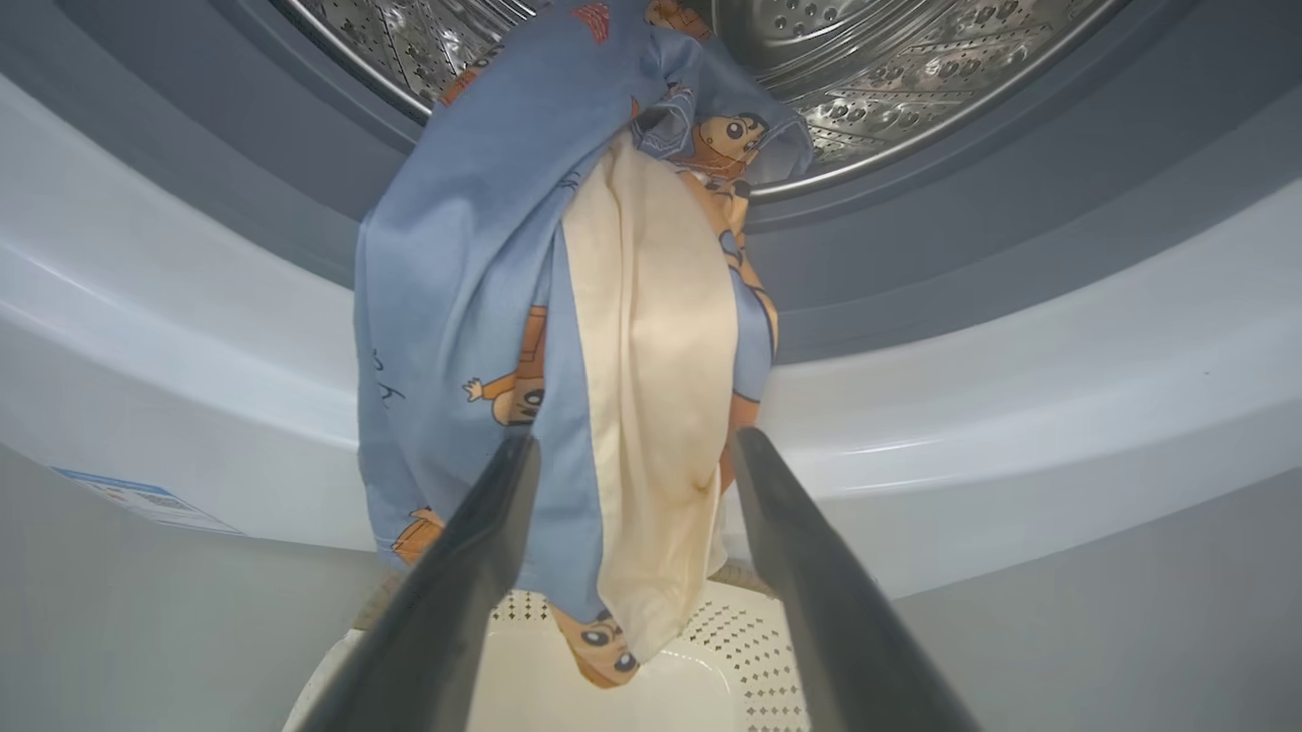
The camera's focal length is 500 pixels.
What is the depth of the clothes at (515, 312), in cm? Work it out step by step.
Real size ≈ 12.5 cm
Edge pixels: (356, 273), (767, 376)
Apparent size = √((767 - 356)² + (376 - 273)²) = 424 px
Distance from the camera = focal length · real size / apparent size = 500 · 12.5 / 424 = 14.7 cm
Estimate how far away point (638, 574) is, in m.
0.158
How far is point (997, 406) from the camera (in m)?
0.182
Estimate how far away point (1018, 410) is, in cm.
18.1
